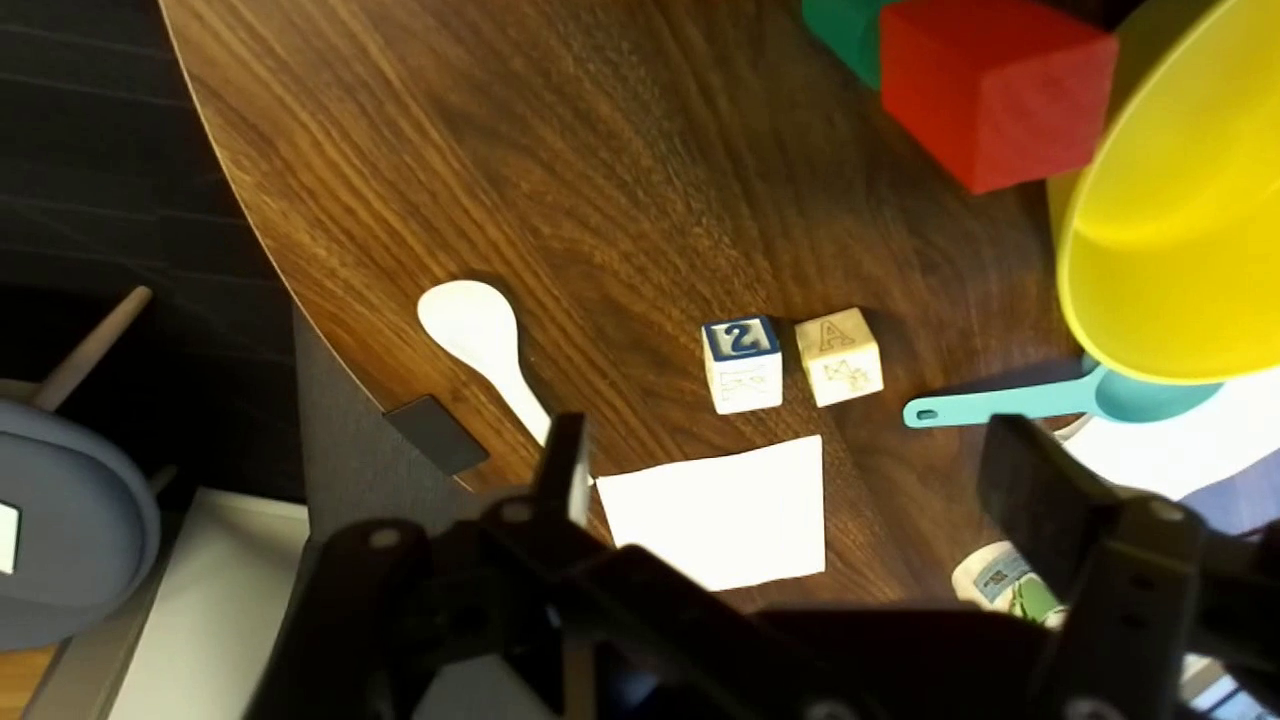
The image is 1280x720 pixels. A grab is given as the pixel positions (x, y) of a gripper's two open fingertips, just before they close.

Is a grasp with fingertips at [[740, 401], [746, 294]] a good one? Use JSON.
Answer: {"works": true}

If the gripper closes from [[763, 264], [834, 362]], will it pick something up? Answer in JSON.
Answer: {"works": false, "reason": "slips"}

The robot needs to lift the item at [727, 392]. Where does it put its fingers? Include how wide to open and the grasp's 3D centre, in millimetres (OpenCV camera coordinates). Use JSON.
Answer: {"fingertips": [[700, 291], [713, 414]], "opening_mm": 73, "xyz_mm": [28, -3, 338]}

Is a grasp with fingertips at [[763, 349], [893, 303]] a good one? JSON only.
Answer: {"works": false, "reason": "blocked"}

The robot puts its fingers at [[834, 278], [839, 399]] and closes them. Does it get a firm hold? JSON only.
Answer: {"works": true}

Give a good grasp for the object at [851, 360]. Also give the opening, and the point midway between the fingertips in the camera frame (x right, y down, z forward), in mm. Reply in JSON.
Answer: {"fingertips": [[804, 404], [878, 280]], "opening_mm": 74, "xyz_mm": [90, -8, 342]}

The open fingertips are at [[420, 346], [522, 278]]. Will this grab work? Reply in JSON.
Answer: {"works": true}

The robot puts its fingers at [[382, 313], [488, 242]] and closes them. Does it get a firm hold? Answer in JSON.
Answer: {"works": false, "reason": "slips"}

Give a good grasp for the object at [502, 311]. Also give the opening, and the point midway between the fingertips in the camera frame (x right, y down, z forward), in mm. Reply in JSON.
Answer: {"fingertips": [[427, 350], [536, 304]], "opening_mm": 54, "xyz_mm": [-72, -16, 321]}

